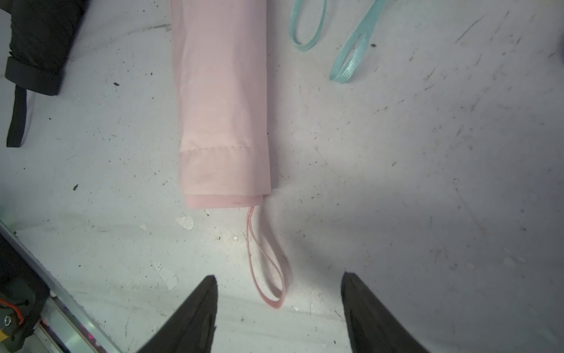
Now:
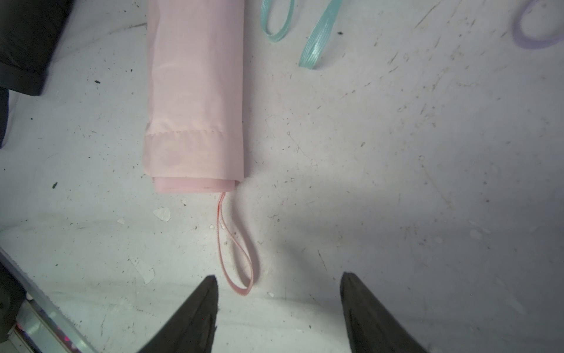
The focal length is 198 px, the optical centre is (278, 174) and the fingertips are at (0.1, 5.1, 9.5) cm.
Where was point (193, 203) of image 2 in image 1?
[216, 214]
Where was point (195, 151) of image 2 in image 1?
[224, 168]
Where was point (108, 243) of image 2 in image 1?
[131, 248]
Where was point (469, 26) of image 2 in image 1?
[514, 45]
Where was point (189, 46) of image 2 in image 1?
[218, 58]
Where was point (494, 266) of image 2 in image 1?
[527, 295]
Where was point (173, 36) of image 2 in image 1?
[202, 47]
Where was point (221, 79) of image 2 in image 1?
[249, 92]
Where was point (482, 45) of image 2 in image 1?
[527, 65]
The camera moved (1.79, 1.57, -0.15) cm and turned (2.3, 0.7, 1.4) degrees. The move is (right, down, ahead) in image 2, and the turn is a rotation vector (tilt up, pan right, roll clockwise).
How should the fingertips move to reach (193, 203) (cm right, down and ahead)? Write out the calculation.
Same point in image 1: (216, 214)
Lens distortion: small
With the camera's turn undone = (216, 214) rotated by (-2.3, -0.7, -1.4) degrees = (214, 224)
Disparity in x = 214 − 193 = 21 px
Pixels from centre = 214 − 278 = -64 px
Depth = (focal length × move right − pixels from centre × move ahead) ÷ disparity = (198 × 1.79 − (-64) × (-0.15)) ÷ 21 = (354.42 − 9.6) ÷ 21 = 344.82 ÷ 21 = 16.4 cm
Right of the camera = (x − centre x) × depth ÷ focal length = (193 − 278) × 16.4 ÷ 198 = -7.0 cm
Down from the camera = (y − centre y) × depth ÷ focal length = (203 − 174) × 16.4 ÷ 198 = 2.4 cm
From the fingertips = (right, down, depth) − fingertips = (-7.0, 2.4, 16.4) − (0.1, 5.1, 9.5) = (-7.1, -2.7, 6.9) cm
Between the fingers? no
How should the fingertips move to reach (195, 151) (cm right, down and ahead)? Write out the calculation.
Same point in image 1: (224, 168)
Lens distortion: small
With the camera's turn undone = (224, 168) rotated by (-2.3, -0.7, -1.4) degrees = (221, 177)
Disparity in x = 221 − 195 = 26 px
Pixels from centre = 221 − 278 = -57 px
Depth = (focal length × move right − pixels from centre × move ahead) ÷ disparity = (198 × 1.79 − (-57) × (-0.15)) ÷ 26 = (354.42 − 8.55) ÷ 26 = 345.87 ÷ 26 = 13.3 cm
Right of the camera = (x − centre x) × depth ÷ focal length = (195 − 278) × 13.3 ÷ 198 = -5.6 cm
Down from the camera = (y − centre y) × depth ÷ focal length = (151 − 174) × 13.3 ÷ 198 = -1.5 cm
From the fingertips = (right, down, depth) − fingertips = (-5.6, -1.5, 13.3) − (0.1, 5.1, 9.5) = (-5.7, -6.6, 3.8) cm
Between the fingers? no
